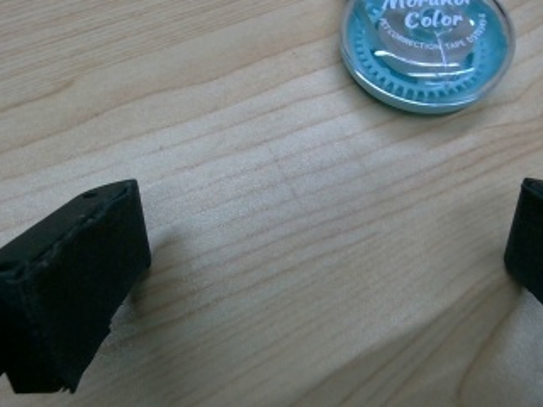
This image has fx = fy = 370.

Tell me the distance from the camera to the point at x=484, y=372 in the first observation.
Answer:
around 8.2 cm
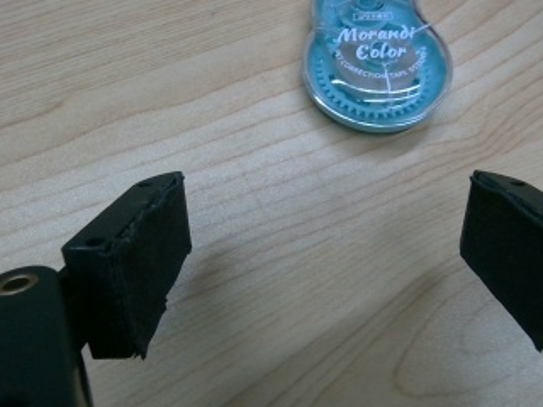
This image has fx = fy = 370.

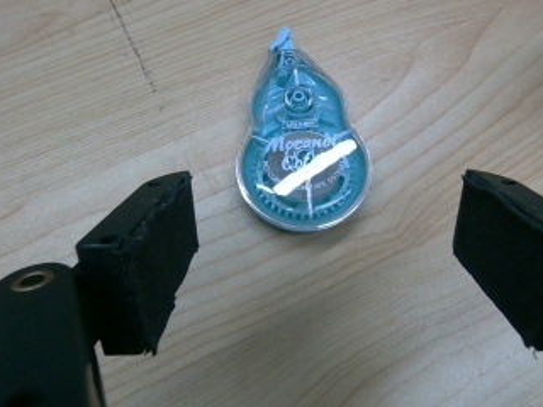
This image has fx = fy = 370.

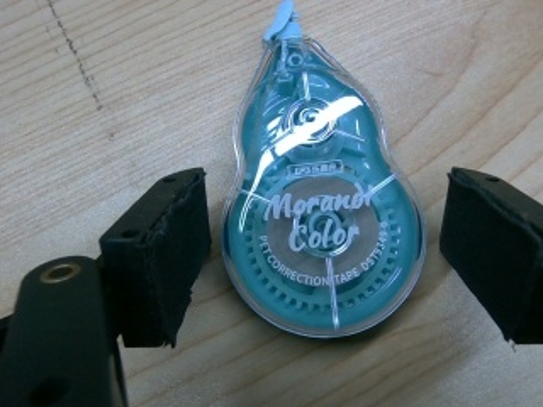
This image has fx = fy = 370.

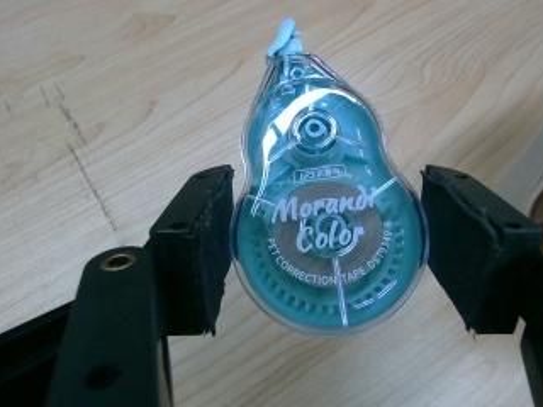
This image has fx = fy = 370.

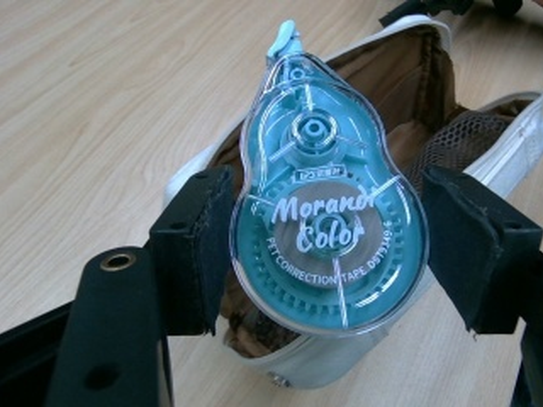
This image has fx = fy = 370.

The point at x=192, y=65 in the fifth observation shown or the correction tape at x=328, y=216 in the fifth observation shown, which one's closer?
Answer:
the correction tape at x=328, y=216 in the fifth observation shown
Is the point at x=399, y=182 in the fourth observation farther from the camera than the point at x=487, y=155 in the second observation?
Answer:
no
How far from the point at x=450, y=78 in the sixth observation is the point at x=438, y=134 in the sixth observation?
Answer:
around 5.2 cm
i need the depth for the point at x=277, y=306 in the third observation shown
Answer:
around 13.3 cm
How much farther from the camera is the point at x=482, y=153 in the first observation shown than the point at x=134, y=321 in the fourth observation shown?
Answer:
3.3 cm
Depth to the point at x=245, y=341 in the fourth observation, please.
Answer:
around 9.8 cm
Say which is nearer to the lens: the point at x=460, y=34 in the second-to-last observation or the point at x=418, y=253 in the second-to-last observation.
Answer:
the point at x=418, y=253 in the second-to-last observation
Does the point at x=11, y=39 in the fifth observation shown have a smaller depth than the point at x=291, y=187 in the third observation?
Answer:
no
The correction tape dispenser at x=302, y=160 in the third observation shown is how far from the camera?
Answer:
around 13.6 cm
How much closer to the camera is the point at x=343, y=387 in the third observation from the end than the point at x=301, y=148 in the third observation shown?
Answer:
4.4 cm
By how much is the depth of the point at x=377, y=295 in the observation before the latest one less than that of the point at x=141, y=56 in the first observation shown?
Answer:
3.8 cm
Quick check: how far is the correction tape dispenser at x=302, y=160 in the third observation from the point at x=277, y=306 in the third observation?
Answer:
around 5.4 cm
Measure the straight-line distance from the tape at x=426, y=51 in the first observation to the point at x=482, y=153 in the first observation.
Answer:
around 3.4 cm
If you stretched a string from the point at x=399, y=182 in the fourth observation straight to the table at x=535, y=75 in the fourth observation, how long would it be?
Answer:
around 6.5 cm
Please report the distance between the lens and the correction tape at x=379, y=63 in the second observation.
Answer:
around 11.8 cm
